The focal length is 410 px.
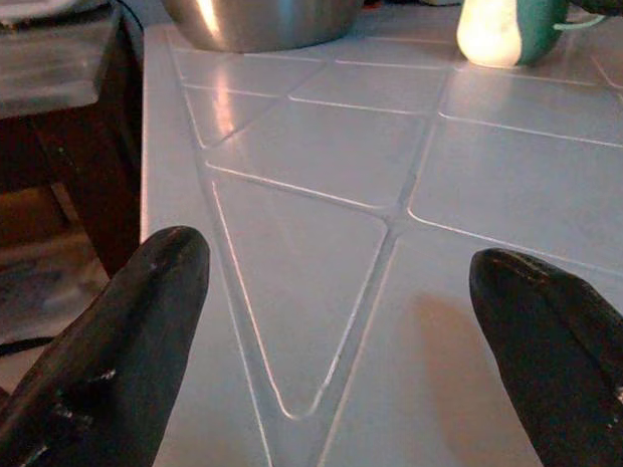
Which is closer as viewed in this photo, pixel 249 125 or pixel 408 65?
pixel 249 125

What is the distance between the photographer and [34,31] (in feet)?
1.867

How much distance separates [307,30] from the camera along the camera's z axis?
16.10 inches

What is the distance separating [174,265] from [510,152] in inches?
7.18

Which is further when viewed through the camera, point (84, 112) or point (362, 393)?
point (84, 112)

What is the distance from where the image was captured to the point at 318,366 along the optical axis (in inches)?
4.36

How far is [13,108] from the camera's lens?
34.0 centimetres

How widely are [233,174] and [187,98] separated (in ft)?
0.448

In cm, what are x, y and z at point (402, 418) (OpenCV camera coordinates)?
(2.2, 4.4, 9.8)

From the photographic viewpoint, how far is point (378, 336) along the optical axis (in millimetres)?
117

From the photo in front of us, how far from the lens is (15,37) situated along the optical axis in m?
0.543

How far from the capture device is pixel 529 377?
0.251 feet

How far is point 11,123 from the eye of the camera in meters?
0.348

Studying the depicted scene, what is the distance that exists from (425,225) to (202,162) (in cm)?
12.1

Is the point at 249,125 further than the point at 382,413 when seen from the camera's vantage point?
Yes

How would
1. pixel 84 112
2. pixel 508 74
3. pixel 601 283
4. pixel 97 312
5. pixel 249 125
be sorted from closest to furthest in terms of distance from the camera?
1. pixel 97 312
2. pixel 601 283
3. pixel 249 125
4. pixel 508 74
5. pixel 84 112

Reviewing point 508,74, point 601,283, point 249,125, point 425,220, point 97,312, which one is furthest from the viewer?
point 508,74

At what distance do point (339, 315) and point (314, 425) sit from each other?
3.5 cm

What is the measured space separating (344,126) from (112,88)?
29.7 cm

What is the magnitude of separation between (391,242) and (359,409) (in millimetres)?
67

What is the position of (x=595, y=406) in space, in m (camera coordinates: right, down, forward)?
(0.043, 0.026, 0.061)

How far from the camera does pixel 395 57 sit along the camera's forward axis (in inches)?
14.18

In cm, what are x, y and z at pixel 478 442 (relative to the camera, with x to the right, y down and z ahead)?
(3.7, 4.7, 9.1)
